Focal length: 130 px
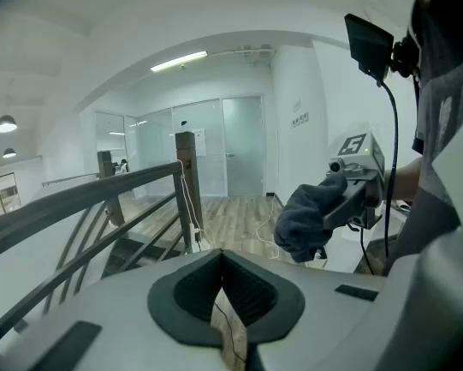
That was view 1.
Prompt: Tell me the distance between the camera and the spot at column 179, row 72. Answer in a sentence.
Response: The spot at column 179, row 72 is at a depth of 2.58 meters.

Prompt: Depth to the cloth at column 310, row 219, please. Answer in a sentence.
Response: From where the picture was taken, the cloth at column 310, row 219 is about 0.14 meters away.

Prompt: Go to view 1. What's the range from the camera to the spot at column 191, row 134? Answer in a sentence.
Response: The estimated depth of the spot at column 191, row 134 from the camera is 1.13 meters.

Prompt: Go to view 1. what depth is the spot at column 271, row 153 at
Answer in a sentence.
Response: Along the camera's viewing axis, the spot at column 271, row 153 is 2.83 meters out.

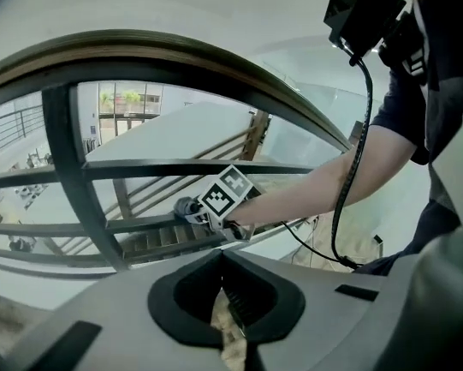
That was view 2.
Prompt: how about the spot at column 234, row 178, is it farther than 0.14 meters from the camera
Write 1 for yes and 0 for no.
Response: 1

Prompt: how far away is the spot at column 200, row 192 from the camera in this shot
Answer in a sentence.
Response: The range from the camera to the spot at column 200, row 192 is 2.18 meters.

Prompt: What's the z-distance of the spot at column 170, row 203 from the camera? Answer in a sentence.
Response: The z-distance from the camera to the spot at column 170, row 203 is 2.03 meters.

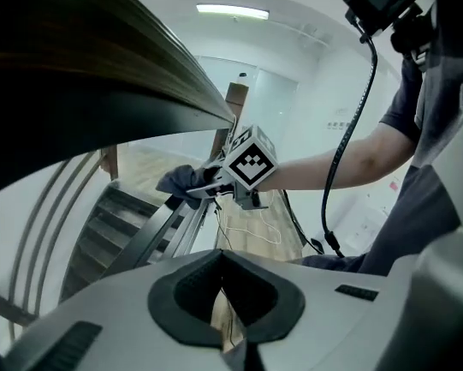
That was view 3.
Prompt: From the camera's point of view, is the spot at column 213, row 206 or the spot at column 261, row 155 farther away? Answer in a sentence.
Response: Of the spot at column 261, row 155 and the spot at column 213, row 206, the one farther from the camera is the spot at column 213, row 206.

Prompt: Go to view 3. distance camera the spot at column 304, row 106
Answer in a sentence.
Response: From the lens, the spot at column 304, row 106 is about 2.40 meters away.

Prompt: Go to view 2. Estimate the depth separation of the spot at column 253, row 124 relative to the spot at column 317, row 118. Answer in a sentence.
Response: From the viewpoint, the spot at column 253, row 124 is farther than the spot at column 317, row 118 by approximately 1.64 meters.

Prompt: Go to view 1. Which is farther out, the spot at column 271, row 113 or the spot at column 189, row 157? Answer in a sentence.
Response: Seen from the camera, of the spot at column 271, row 113 and the spot at column 189, row 157 the further one is the spot at column 271, row 113.

